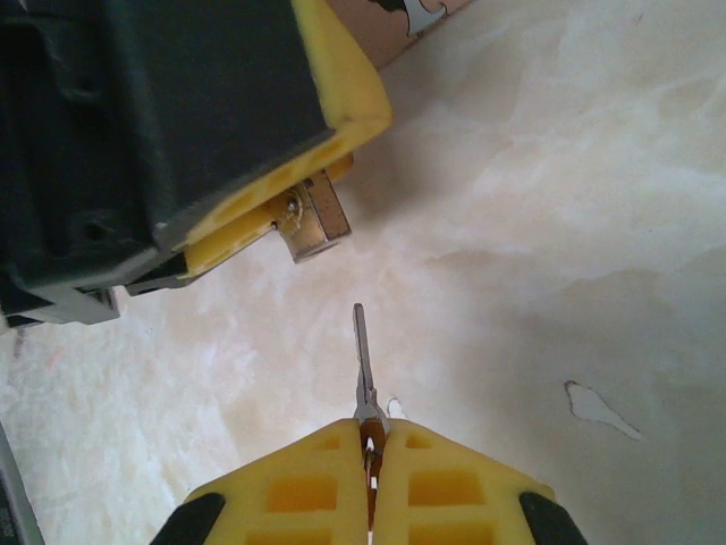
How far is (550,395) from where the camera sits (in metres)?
0.100

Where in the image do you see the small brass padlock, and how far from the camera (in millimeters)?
(312,218), 110 millimeters

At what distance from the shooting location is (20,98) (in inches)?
2.82

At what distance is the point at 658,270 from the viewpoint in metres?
0.090

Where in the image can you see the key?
[360,352]

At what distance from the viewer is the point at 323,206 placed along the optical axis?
0.110m

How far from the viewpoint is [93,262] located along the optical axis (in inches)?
2.88

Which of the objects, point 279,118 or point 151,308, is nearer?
point 279,118

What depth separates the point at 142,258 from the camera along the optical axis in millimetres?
79

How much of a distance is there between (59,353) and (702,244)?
42.9 centimetres

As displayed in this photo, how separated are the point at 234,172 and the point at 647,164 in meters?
0.085

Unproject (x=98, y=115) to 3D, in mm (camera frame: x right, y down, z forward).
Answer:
(-45, -27, 75)

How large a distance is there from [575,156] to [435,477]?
80mm

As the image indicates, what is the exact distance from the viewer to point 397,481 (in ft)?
0.222

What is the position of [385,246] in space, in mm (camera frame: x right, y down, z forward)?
(7, -10, 142)

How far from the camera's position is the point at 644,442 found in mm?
87

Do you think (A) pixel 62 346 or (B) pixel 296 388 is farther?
(A) pixel 62 346

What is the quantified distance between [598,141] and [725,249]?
3.5cm

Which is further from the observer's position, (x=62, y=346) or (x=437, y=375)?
(x=62, y=346)
